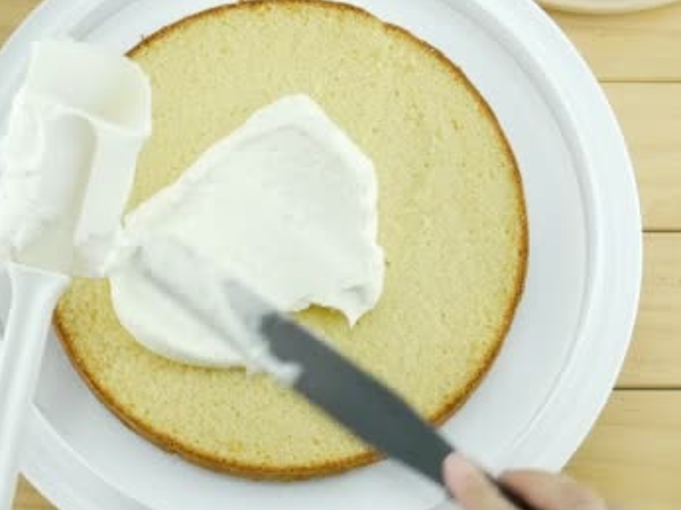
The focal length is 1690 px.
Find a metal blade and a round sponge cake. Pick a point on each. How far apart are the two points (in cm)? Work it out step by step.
Metal blade: pixel (357, 398), depth ≈ 63.8 cm
Round sponge cake: pixel (418, 231), depth ≈ 74.4 cm
Offset in the image plane ≈ 6.9 cm
Depth offset = 74.4 − 63.8 = 10.6 cm
Total distance = √(offset in the image plane² + depth offset²) = √(6.9² + 10.6²) = 12.6 cm
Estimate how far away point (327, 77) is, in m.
0.770
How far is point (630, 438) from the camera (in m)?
0.747
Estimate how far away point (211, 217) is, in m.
0.718
